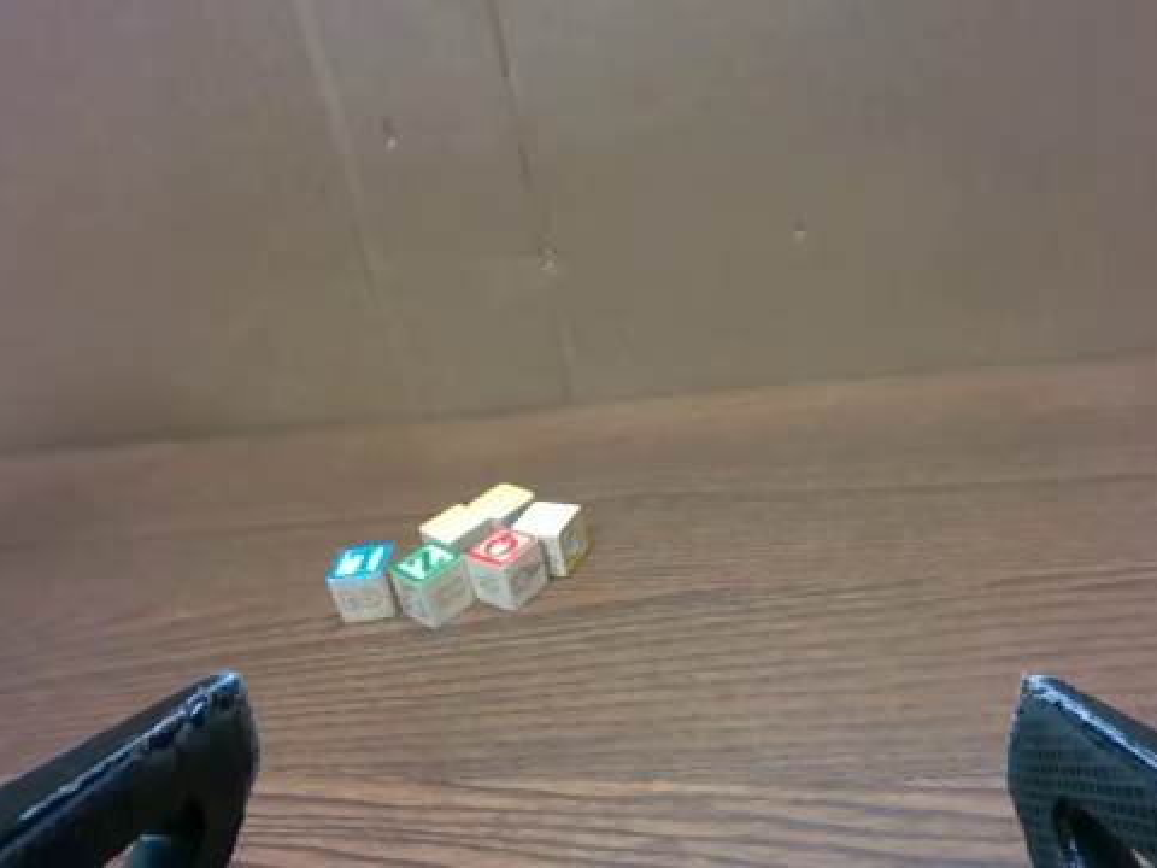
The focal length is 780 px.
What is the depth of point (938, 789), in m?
0.283
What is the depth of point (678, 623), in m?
0.388
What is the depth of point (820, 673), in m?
0.343
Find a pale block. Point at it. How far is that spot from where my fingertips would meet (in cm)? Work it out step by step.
Where the fingertips would meet: pixel (625, 718), depth ≈ 9.5 cm
Pale block: pixel (507, 567), depth ≈ 40.7 cm
Ahead = object depth − fingertip depth = 40.7 − 9.5 = 31.2 cm
Right of the fingertips ≈ -6.2 cm
Down from the fingertips ≈ 3.6 cm
Total distance = √(ahead² + right² + down²) = √(31.2² + (-6.2)² + 3.6²) = 32.0 cm
